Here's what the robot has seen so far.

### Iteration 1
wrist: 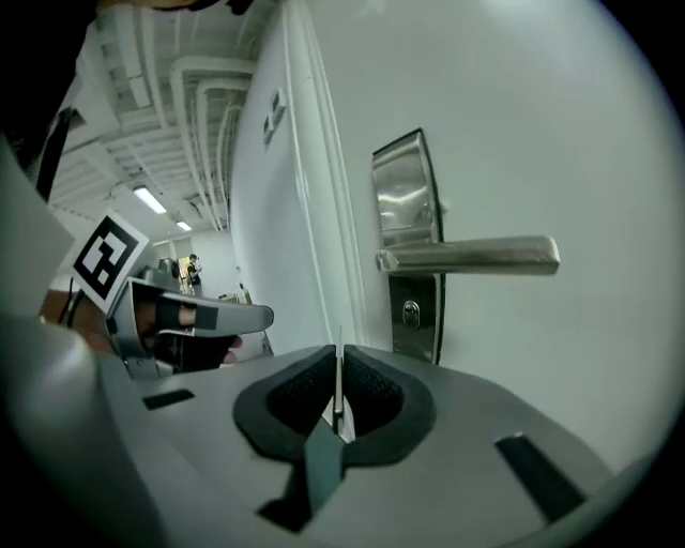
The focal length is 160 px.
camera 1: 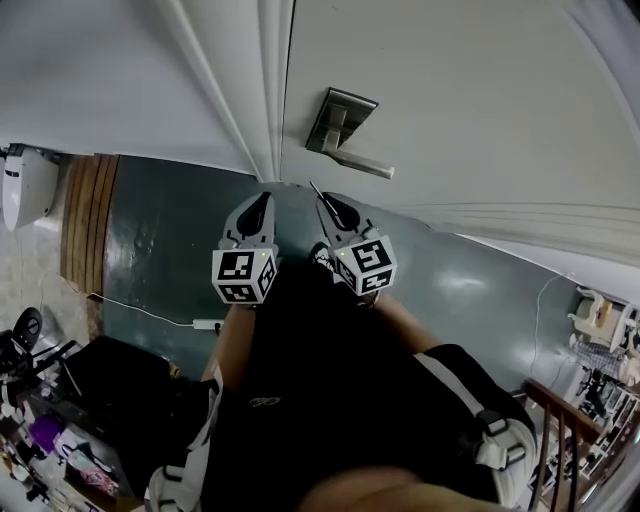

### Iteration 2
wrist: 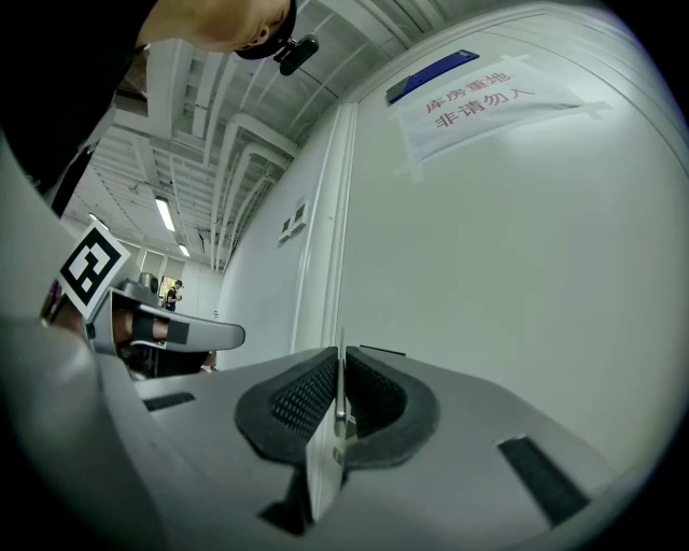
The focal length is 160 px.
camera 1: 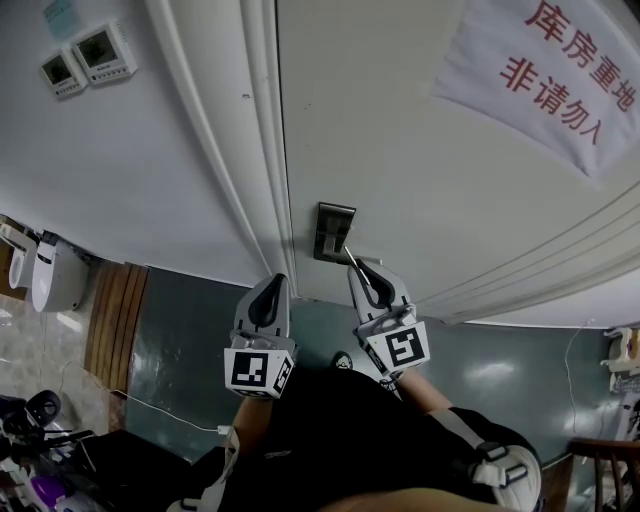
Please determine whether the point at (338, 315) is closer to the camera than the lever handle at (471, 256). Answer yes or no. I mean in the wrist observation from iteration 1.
no
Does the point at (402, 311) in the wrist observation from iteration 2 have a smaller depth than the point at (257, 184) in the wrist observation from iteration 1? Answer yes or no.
yes
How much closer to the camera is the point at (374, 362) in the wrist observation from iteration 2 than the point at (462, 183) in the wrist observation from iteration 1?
29 mm
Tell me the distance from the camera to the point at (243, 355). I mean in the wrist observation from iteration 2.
around 663 mm
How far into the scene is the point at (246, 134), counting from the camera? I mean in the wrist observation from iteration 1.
around 731 mm
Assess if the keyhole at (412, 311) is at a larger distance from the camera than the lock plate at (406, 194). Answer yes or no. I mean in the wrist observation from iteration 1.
yes
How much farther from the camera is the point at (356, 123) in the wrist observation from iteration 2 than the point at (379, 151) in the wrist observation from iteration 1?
272 mm
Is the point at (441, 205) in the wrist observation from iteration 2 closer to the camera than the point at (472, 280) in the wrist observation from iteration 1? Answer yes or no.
no
